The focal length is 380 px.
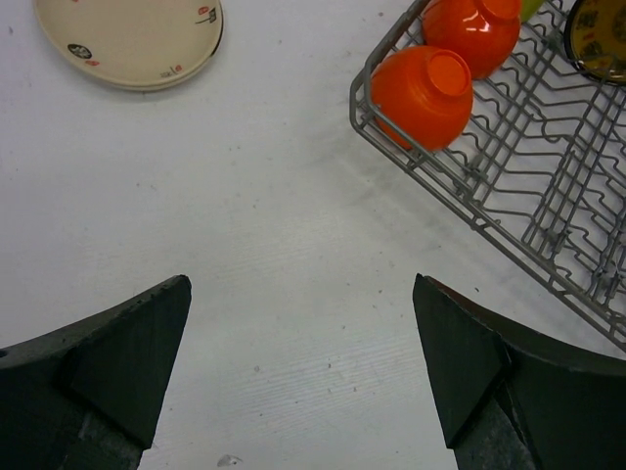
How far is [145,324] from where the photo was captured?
109 mm

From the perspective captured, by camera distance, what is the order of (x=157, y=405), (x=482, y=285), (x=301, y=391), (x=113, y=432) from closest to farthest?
(x=113, y=432) < (x=157, y=405) < (x=301, y=391) < (x=482, y=285)

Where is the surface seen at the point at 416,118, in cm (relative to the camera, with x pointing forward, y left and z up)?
(36.0, -9.2, 11.3)

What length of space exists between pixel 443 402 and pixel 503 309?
1.064 feet

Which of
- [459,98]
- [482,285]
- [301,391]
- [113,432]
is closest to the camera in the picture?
[113,432]

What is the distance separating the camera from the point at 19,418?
63 millimetres

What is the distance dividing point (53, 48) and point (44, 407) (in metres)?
0.371

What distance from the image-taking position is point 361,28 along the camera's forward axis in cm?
41.7

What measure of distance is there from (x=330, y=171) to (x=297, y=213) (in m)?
0.055

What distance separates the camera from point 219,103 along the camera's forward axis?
14.10 inches

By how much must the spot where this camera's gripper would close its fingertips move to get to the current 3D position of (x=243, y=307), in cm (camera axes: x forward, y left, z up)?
(18.2, 5.8, -3.6)

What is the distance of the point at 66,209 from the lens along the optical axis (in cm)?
30.7

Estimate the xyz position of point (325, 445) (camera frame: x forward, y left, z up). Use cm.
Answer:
(32.7, -0.5, -17.9)

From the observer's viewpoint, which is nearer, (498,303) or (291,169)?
(291,169)

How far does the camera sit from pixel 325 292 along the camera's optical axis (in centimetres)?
35.2

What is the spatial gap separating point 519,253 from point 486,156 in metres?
0.114

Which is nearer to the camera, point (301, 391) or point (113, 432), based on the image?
point (113, 432)

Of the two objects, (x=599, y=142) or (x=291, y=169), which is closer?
(x=291, y=169)

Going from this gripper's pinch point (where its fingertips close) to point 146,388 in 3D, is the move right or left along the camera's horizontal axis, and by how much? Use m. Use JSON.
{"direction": "left", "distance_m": 0.042}

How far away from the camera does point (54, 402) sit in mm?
71

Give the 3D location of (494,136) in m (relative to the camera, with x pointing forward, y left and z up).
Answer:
(0.430, -0.199, 0.115)

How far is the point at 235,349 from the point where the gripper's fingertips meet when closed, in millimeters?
198

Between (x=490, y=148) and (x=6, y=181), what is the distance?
18.31 inches

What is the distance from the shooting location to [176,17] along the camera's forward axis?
0.360m

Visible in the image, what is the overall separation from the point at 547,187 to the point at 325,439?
1.211 feet

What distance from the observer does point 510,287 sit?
406mm

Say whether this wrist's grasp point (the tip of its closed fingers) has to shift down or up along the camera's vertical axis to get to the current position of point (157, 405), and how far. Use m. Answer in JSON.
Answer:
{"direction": "down", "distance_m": 0.028}
